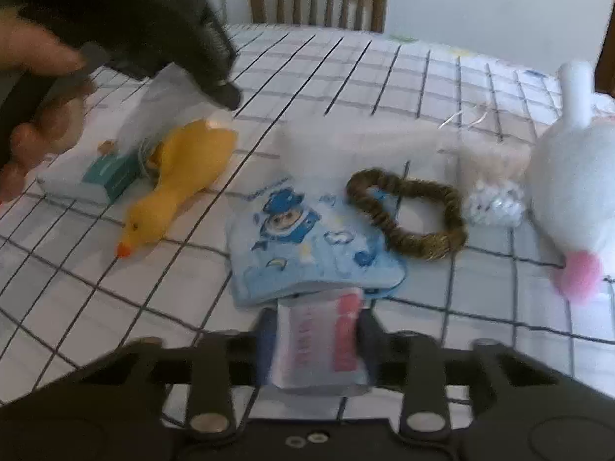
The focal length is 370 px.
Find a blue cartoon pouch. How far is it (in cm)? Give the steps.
Location: (298, 239)
Edges: (228, 244), (381, 233)
Apparent size = sqrt((381 - 228)^2 + (244 - 233)^2) = 153 px
Actual size: about 8.8 cm
Distance from the camera = focal length * actual size / apparent size = 370 * 8.8 / 153 = 21.3 cm
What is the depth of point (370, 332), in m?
0.102
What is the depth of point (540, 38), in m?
0.897
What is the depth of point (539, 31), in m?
0.880
